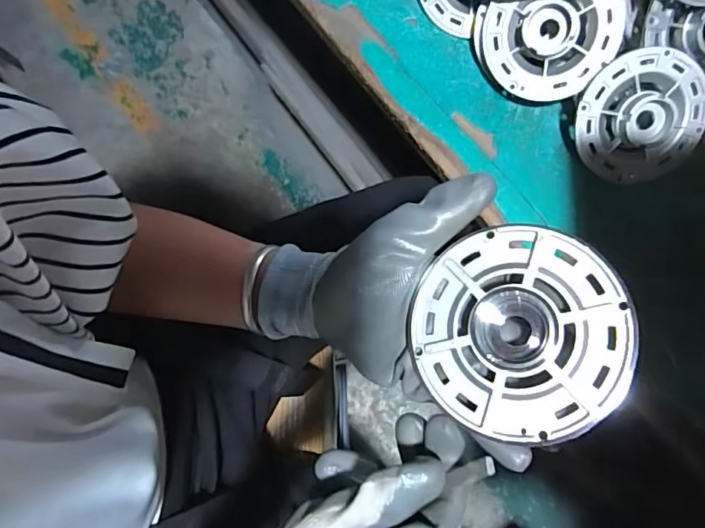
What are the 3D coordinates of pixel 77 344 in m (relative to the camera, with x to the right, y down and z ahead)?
(-0.150, 0.044, 0.287)

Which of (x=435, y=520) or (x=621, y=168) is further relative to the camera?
(x=621, y=168)

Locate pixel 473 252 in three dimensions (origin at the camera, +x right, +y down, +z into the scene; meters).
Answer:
(0.067, -0.006, 0.275)

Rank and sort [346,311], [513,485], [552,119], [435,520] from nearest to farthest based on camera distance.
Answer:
[435,520] < [346,311] < [552,119] < [513,485]

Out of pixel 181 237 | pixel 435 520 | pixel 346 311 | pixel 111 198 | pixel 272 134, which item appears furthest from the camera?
pixel 272 134

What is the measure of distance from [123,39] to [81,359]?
131.2 centimetres

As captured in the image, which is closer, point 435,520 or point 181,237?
point 435,520

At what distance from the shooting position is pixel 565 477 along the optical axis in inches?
36.18

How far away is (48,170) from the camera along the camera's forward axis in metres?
0.224

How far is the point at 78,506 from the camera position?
0.279 m

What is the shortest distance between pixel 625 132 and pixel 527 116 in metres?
0.088

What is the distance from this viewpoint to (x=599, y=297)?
0.246m

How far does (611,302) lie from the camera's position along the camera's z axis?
0.796ft

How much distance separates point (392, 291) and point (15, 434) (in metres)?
0.192

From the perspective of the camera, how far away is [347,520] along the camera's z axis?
0.742ft

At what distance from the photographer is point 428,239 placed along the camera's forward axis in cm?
27.3

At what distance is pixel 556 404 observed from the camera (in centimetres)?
24.4

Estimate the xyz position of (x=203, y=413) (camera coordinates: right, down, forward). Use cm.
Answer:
(-12.9, 13.0, 45.1)

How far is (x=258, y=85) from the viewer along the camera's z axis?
4.156ft

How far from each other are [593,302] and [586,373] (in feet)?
0.115

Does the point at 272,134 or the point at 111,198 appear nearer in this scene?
the point at 111,198

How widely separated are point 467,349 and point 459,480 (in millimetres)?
64

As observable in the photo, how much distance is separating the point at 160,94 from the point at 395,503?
129.2 cm
